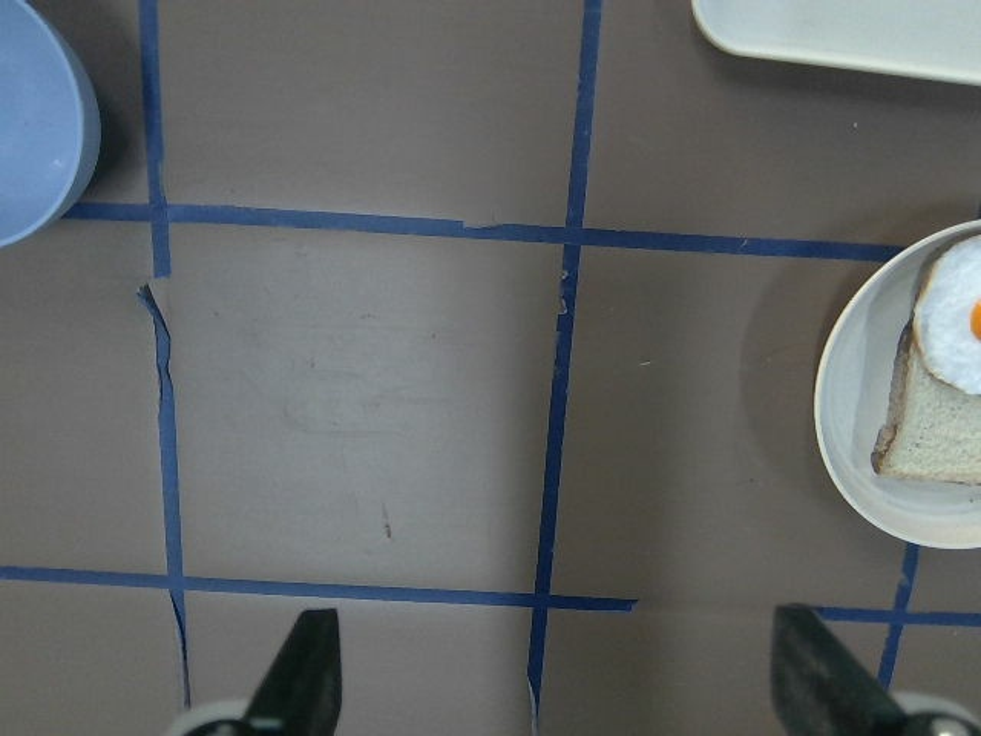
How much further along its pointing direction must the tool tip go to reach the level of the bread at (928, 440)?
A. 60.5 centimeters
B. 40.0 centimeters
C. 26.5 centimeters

C

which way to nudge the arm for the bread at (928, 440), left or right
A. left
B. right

B

